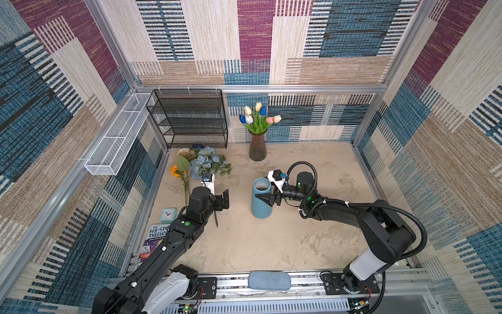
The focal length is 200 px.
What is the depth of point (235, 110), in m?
1.10
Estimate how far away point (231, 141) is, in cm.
126.1
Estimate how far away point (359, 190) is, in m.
1.03
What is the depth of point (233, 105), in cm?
107.2
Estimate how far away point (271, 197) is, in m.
0.74
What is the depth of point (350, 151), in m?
1.22
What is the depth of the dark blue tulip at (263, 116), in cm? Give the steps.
Edges: (263, 105), (263, 126)
Physical span ≈ 10.8 cm
Span in pixels = 126 − 105 = 21 px
Distance = focal length × physical span / span in pixels = 200 × 10.8 / 21 = 102.9 cm
